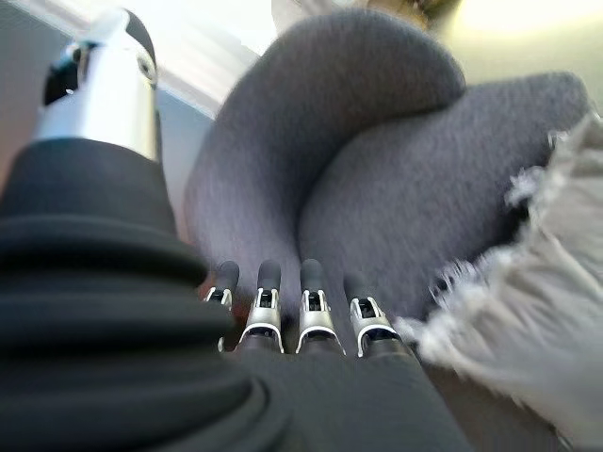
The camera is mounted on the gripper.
depth from camera for the spot at pixel (x=477, y=209)
Reply in plain English.
Answer:
The depth is 46.6 cm.
depth from camera for the spot at pixel (x=24, y=88)
Reply in plain English.
Answer:
The depth is 96.5 cm.
depth from camera for the spot at pixel (x=293, y=50)
Reply in plain English.
Answer:
The depth is 80.5 cm.
depth from camera for the spot at pixel (x=52, y=35)
Reply in plain English.
Answer:
The depth is 95.6 cm.
depth from camera for the spot at pixel (x=365, y=297)
Reply in plain English.
Answer:
The depth is 13.6 cm.
depth from camera for the spot at pixel (x=326, y=140)
Reply in plain English.
Answer:
The depth is 95.1 cm.
From the camera, how far is the spot at pixel (x=285, y=218)? Reply in plain English.
Answer:
Somewhere near 93.9 cm.
Report the point-to-point distance between the spot at pixel (x=326, y=140) and the spot at pixel (x=285, y=218). Reply in plain English.
Answer:
Estimated: 28.7 cm.
